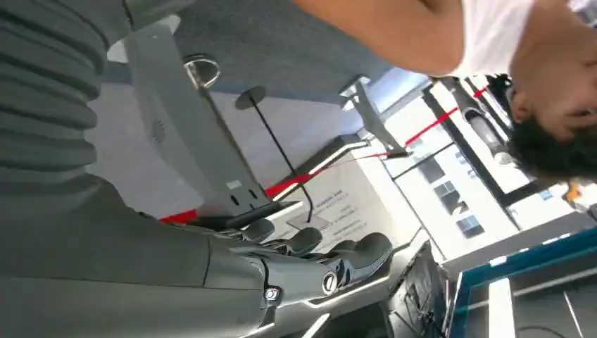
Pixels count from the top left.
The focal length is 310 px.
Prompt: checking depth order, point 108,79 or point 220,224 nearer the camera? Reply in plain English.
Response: Closer: point 220,224

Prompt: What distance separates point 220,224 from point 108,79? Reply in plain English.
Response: approx 114 centimetres

